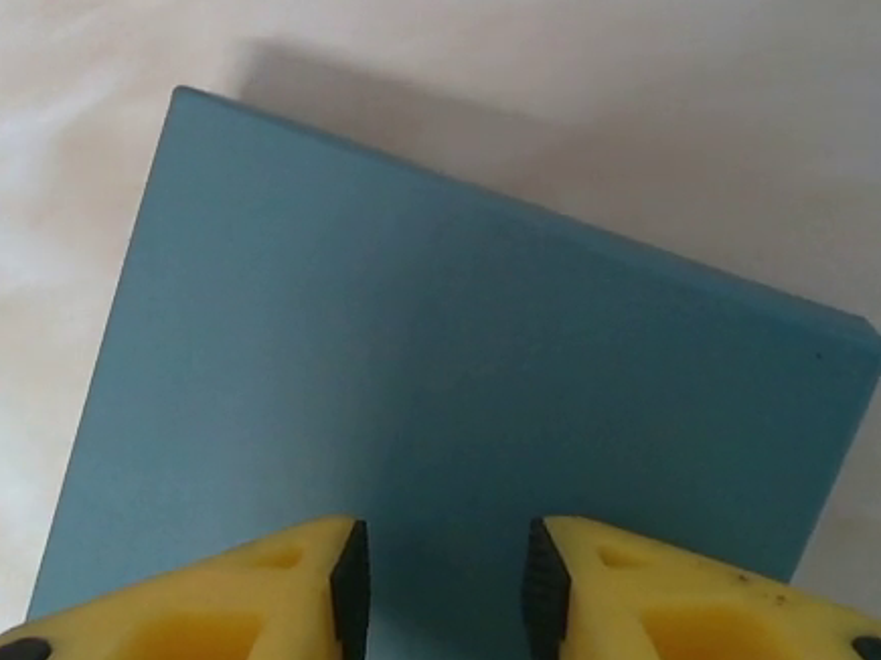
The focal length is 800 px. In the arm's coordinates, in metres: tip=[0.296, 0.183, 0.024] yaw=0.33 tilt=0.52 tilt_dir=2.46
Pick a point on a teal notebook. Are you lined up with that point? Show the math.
Teal notebook: pixel (369, 337)
Spot straight below the gripper: (462, 544)
Error right in the image ≈ -0.011 m
Error up in the image ≈ 0.026 m
Image right, in the arm's axes = (cos(yaw), sin(yaw)) = (cos(0.33), sin(0.33)) = (0.946, 0.324)
Image up, in the arm's axes = (-sin(yaw), cos(yaw)) = (-0.324, 0.946)
Move = error right · image right + error up · image up = -0.011 · (0.946, 0.324) + 0.026 · (-0.324, 0.946) = (-0.019, 0.021) m
Goal = tip + move = (0.296, 0.183) + (-0.019, 0.021) = (0.277, 0.204) m
Distance to move = √((-0.019)² + 0.021²) = 0.028 m
Lined up (within 0.02 m)? 0.028 ≥ 0.02, so no
